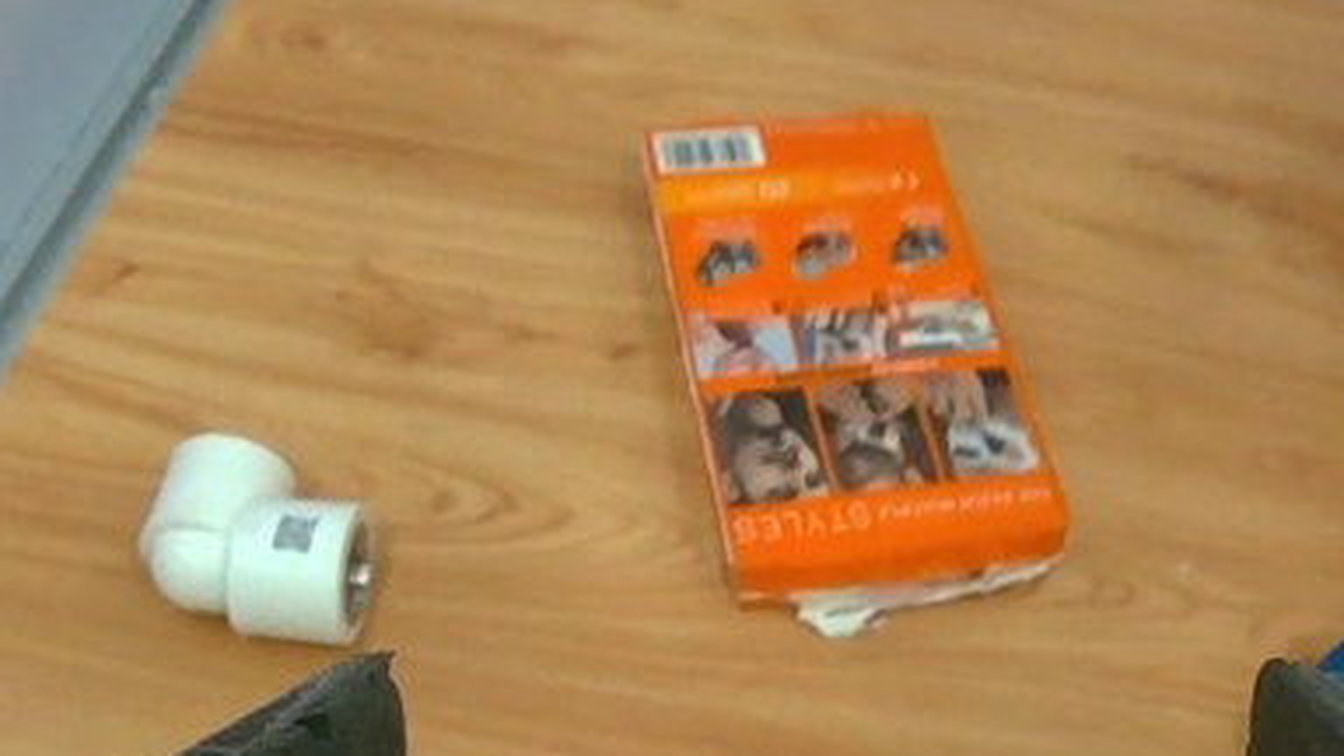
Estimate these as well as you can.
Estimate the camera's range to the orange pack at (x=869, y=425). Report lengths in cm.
44.4 cm.
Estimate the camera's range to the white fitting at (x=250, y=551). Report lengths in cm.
38.4 cm.
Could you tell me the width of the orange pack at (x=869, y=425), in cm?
9.9 cm.
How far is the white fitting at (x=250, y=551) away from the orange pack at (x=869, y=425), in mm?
173 mm.
